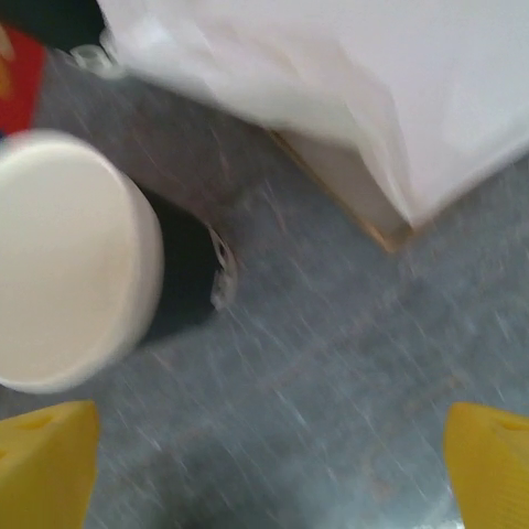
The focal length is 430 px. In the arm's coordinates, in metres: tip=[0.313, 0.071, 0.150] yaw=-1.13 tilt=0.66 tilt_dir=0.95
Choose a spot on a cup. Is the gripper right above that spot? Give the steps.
Cup: at (47, 259)
Spot straight below the gripper: (365, 358)
Error right in the picture ~ -0.091 m
Error up in the picture ~ 0.042 m
Picture right, in the arm's axes = (cos(yaw), sin(yaw)) = (cos(-1.13), sin(-1.13)) = (0.427, -0.904)
Picture up, in the arm's axes = (-sin(yaw), cos(yaw)) = (0.904, 0.427)
Move = error right * picture right + error up * picture up = -0.091 * (0.427, -0.904) + 0.042 * (0.904, 0.427) = (-0.001, 0.100) m
Goal = tip + move = (0.313, 0.071) + (-0.001, 0.100) = (0.312, 0.171) m
Length of the move = sqrt((-0.001)**2 + 0.100**2) = 0.100 m
Lined up (within 0.02 m)? 0.100 >= 0.02, so no
